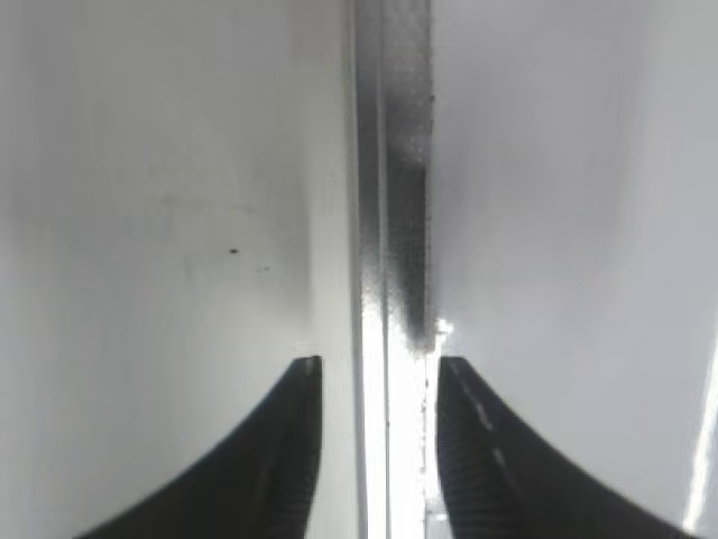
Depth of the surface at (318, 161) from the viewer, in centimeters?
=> Depth: 12.8 centimeters.
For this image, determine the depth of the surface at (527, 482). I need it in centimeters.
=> It's 7.3 centimeters away.
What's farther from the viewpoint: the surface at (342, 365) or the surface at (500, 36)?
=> The surface at (342, 365), it's more distant.
